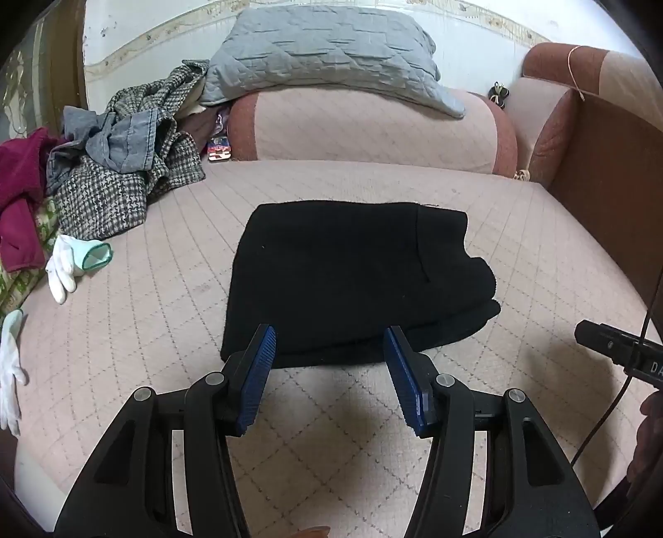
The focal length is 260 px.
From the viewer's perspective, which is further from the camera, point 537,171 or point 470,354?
point 537,171

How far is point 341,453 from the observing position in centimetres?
12.8

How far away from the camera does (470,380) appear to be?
163 mm

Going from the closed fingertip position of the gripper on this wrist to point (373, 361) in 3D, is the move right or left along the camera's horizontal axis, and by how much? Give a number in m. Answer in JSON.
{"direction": "right", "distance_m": 0.034}

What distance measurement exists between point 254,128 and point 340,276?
1.716ft

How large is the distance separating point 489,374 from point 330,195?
0.33 meters

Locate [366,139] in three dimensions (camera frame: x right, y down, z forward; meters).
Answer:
(0.090, -0.311, 0.537)

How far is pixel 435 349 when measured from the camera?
188mm

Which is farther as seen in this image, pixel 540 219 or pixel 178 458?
pixel 540 219

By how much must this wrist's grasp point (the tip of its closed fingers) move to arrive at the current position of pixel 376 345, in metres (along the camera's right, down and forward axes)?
(0.034, 0.017, 0.040)

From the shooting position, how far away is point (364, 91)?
1.624ft

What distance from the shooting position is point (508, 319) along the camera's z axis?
205mm

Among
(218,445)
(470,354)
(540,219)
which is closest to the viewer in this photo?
(218,445)

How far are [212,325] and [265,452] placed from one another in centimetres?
11.9

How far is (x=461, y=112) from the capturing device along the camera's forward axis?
466 mm

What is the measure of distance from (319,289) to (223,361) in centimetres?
9.5

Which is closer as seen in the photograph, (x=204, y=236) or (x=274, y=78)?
(x=204, y=236)

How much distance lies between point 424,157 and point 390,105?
15.2 cm

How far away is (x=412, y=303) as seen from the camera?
183 mm

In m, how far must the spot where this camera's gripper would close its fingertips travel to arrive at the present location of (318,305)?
0.06

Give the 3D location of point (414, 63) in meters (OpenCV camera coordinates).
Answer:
(0.193, -0.464, 0.404)

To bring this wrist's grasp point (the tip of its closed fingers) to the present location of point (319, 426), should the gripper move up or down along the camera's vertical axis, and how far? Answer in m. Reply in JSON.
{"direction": "down", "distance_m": 0.064}

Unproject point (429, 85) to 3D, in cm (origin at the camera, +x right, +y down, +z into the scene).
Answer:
(22.7, -41.9, 42.6)

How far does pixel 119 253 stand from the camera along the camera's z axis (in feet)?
0.91

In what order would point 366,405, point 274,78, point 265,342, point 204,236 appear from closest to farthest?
point 265,342
point 366,405
point 204,236
point 274,78

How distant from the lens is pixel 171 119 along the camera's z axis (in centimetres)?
37.1

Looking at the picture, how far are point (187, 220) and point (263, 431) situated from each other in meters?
0.32
